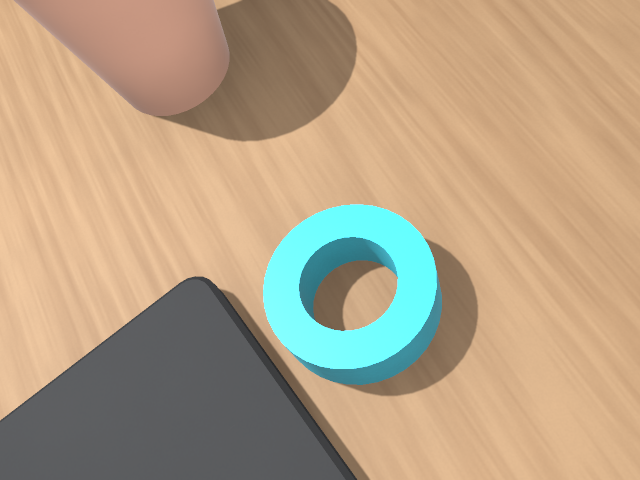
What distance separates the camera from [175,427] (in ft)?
0.736

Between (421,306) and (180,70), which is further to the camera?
(180,70)

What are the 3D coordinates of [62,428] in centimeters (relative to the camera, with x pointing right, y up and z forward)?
(-8.5, -6.2, 23.4)

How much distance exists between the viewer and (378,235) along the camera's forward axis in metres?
0.229

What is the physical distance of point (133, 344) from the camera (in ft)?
0.790

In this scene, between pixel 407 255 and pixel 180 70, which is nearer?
pixel 407 255

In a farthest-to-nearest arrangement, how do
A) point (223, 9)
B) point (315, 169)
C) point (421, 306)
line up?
point (223, 9)
point (315, 169)
point (421, 306)

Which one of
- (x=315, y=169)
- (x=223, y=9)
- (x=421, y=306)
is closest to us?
(x=421, y=306)

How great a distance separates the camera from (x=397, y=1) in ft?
0.966

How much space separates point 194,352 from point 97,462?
0.150ft

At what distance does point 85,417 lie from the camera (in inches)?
9.19

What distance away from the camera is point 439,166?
25.6cm

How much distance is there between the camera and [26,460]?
23.2cm

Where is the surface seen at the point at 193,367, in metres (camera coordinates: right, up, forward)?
(-0.041, -0.042, 0.232)

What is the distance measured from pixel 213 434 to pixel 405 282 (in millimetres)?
76

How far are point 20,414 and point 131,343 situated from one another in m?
0.044

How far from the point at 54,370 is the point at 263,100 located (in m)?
0.132

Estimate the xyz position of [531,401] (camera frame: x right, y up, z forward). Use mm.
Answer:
(64, -49, 214)

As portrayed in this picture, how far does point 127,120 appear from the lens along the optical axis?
30.2 centimetres

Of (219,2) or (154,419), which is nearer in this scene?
(154,419)

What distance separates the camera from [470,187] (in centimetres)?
25.0

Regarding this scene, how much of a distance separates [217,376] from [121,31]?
0.122m
